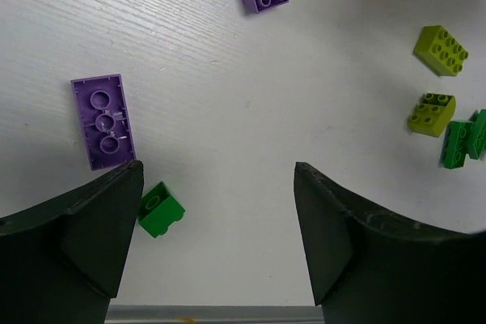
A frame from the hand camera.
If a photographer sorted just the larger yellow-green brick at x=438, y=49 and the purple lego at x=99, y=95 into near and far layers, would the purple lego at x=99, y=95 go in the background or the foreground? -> The foreground
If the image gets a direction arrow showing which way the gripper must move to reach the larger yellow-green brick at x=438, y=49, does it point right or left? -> Right
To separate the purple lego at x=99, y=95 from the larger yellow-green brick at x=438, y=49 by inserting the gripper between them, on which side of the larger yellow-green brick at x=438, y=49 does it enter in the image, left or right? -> Left
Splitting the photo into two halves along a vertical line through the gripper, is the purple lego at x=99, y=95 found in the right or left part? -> Left
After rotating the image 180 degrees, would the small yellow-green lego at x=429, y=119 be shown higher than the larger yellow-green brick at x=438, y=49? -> Yes
